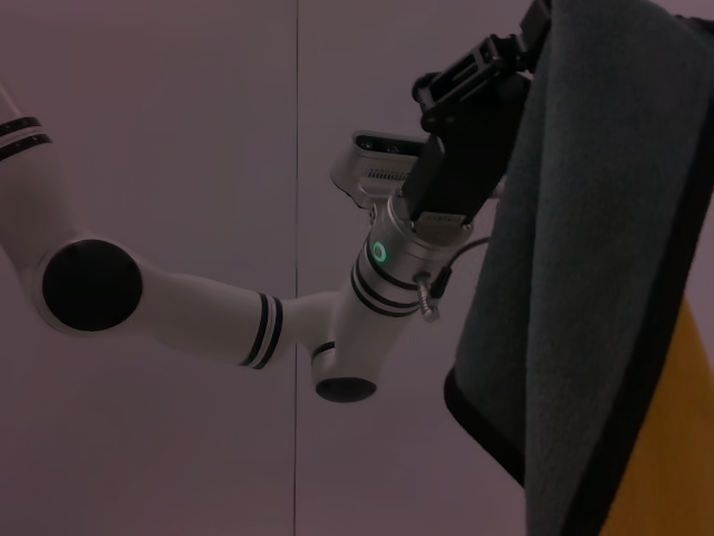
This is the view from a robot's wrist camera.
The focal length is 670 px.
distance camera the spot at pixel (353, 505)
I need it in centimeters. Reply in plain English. The z-distance from the camera to the spot at pixel (353, 505) is 77.8 centimeters.
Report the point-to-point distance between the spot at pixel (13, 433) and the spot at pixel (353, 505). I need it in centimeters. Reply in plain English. Measured in 3D, the distance from the spot at pixel (13, 433) to the spot at pixel (353, 505) is 36.8 centimeters.
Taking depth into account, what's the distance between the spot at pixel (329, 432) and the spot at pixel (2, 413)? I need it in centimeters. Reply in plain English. Measured point to point, the spot at pixel (329, 432) and the spot at pixel (2, 413) are 34.3 centimeters apart.
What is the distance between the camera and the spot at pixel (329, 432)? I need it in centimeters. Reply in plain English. Seen from the camera, the spot at pixel (329, 432) lies at a depth of 78.7 centimeters.
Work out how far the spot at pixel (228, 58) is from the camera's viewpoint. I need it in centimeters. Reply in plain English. The spot at pixel (228, 58) lies at roughly 82.5 centimeters from the camera.
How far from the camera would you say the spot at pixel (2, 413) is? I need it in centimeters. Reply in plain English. The spot at pixel (2, 413) lies at roughly 69.3 centimeters from the camera.
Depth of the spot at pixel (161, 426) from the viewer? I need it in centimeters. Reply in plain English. In camera coordinates, the spot at pixel (161, 426) has a depth of 73.6 centimeters.
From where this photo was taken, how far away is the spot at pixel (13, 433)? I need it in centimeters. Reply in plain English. The spot at pixel (13, 433) lies at roughly 69.3 centimeters from the camera.
